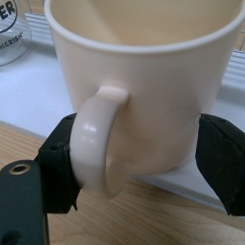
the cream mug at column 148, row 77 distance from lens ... 7.1 cm
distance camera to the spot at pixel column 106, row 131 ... 6.7 cm
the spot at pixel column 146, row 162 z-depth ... 11.7 cm
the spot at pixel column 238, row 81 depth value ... 18.6 cm
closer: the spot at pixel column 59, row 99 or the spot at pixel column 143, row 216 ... The spot at pixel column 143, row 216
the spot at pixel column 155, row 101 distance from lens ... 7.9 cm
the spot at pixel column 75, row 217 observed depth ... 14.1 cm
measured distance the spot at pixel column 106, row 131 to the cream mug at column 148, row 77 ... 2.2 cm
